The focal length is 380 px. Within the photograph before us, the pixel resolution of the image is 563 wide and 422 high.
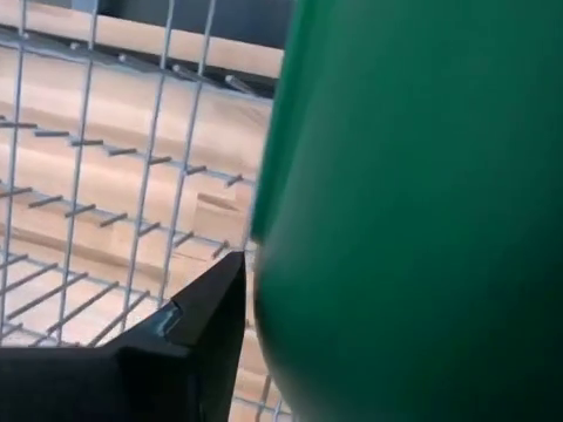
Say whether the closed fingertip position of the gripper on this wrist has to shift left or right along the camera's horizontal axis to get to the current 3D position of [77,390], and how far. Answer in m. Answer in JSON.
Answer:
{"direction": "left", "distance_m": 0.024}

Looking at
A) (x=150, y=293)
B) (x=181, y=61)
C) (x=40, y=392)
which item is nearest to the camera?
(x=40, y=392)

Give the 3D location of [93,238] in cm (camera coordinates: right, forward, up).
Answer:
(-20.0, 39.7, -2.9)

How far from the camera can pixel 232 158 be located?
1.195ft

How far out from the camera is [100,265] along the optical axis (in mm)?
402

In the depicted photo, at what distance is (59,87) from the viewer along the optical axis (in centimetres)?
37.3

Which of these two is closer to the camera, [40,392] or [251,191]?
[40,392]

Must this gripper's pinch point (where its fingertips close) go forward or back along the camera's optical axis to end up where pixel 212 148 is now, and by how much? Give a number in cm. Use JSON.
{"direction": "forward", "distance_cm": 25.5}

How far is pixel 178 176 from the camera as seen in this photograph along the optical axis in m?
0.338

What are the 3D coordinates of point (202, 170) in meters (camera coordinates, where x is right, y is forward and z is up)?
(-0.068, 0.325, 0.034)

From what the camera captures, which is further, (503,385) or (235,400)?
(235,400)

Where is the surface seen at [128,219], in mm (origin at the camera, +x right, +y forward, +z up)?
(-157, 387, -9)

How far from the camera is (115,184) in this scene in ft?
1.260

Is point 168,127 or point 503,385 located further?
point 168,127

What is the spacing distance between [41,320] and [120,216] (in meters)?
0.164

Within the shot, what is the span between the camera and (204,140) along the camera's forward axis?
14.35 inches

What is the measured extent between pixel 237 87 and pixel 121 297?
25.1cm

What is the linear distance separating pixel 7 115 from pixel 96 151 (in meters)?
0.107

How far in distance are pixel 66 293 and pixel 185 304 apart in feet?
1.351

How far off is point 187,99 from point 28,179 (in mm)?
197

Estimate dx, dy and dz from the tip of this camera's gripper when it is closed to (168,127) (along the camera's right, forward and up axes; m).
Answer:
(-0.115, 0.257, 0.100)

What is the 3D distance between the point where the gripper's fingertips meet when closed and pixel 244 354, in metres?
0.322

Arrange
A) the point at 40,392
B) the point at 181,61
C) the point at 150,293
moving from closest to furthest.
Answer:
the point at 40,392 < the point at 181,61 < the point at 150,293

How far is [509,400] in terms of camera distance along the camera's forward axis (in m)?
0.050

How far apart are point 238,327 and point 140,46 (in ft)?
1.104

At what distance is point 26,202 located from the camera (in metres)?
0.400

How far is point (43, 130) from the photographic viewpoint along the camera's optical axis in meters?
0.383
